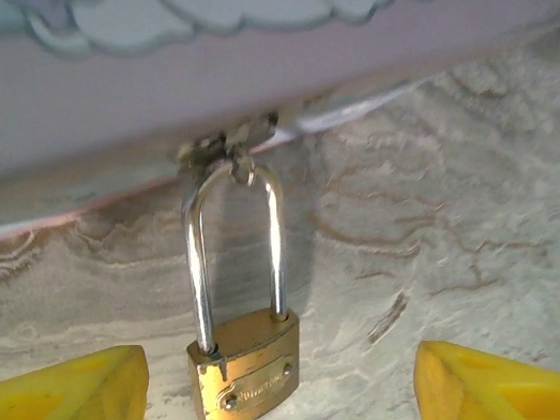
Euclidean distance to the pastel cartoon-printed tin at (246, 58) from fingertips: 7 centimetres
sideways and up-down end effector shift to the padlock at (244, 373): left by 1 centimetre, down by 1 centimetre
